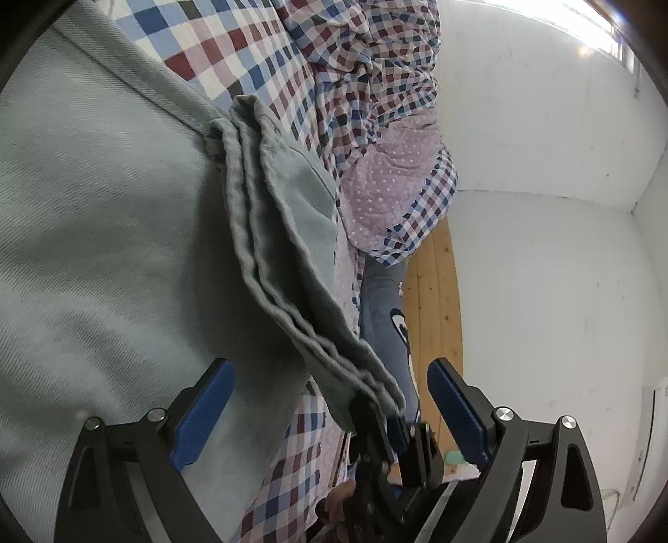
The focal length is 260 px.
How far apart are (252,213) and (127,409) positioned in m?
0.10

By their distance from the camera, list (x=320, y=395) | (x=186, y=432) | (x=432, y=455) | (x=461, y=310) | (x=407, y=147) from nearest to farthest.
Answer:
(x=186, y=432) < (x=432, y=455) < (x=320, y=395) < (x=407, y=147) < (x=461, y=310)

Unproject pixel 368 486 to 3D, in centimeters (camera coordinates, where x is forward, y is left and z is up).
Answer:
(11.7, -2.3, -11.5)

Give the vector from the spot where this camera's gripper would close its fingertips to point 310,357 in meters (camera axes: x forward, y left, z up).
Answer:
(0.000, 0.009, 0.000)

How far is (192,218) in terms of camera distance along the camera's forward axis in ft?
0.36

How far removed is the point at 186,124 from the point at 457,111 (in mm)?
1289

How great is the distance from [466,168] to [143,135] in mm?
1557

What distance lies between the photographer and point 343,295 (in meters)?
0.59

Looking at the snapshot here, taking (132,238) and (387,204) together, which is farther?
(387,204)

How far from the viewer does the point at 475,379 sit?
94.0 centimetres

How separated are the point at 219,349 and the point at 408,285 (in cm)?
110.5

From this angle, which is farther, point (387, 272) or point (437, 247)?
point (437, 247)

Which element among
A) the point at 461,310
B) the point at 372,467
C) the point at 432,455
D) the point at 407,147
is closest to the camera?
the point at 372,467

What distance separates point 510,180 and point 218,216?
67.03 inches

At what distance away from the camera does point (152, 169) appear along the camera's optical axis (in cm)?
8.0

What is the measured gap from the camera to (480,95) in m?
0.77

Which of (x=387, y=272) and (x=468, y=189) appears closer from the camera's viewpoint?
(x=387, y=272)

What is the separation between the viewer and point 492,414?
66 millimetres

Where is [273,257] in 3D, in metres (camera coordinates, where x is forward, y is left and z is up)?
(0.125, 0.028, 0.016)

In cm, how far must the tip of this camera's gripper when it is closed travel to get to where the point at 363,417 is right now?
4.4

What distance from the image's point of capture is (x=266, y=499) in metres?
0.18

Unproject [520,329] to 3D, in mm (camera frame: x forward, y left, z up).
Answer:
(969, -917, -187)

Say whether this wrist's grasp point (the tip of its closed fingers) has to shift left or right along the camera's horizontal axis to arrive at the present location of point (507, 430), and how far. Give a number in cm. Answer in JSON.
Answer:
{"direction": "right", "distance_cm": 5.5}

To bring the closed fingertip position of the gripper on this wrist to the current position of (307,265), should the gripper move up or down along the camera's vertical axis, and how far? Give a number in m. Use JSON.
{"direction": "up", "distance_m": 0.047}

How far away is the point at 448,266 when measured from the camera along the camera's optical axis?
3.771 feet

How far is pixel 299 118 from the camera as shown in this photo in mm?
310

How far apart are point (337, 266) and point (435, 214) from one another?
0.44m
